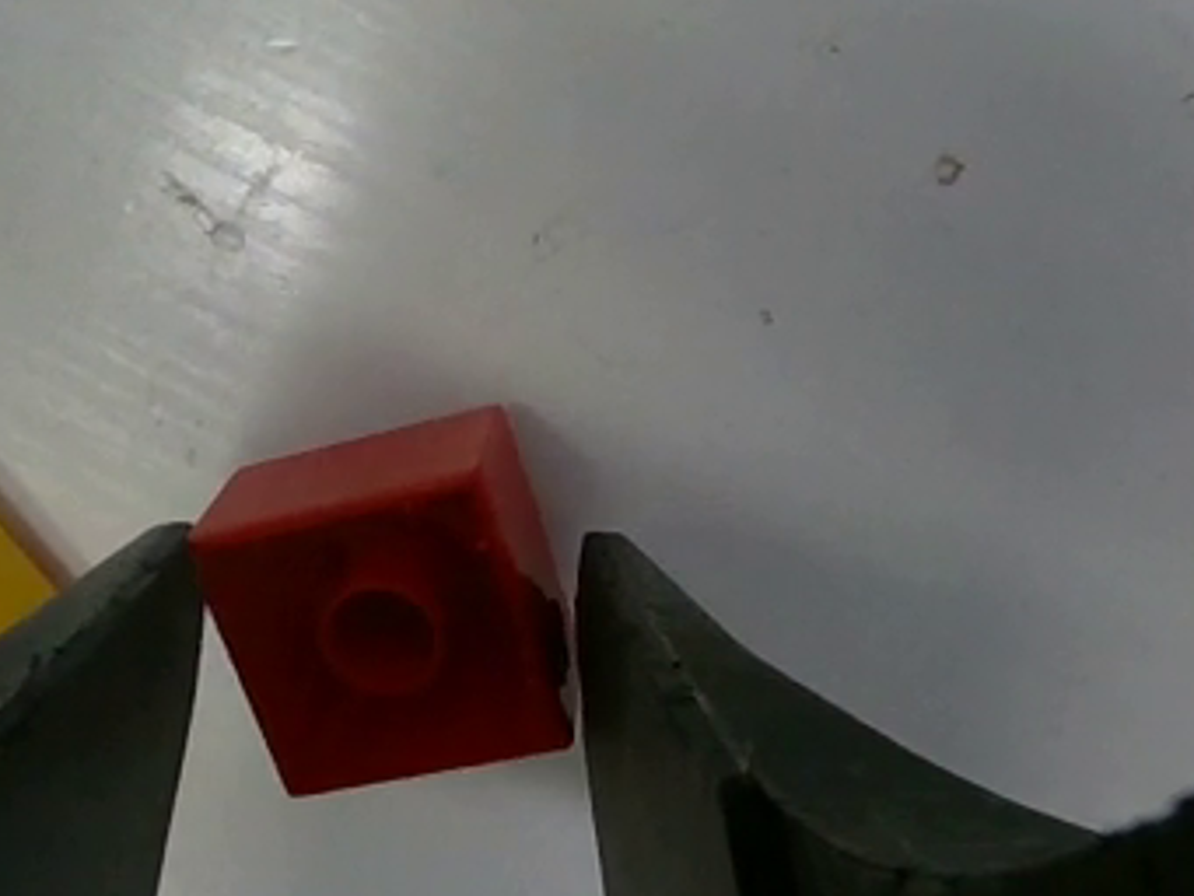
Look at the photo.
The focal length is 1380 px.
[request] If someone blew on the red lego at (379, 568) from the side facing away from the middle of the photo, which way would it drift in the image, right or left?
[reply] right
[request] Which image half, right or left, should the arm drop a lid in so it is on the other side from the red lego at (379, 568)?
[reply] right
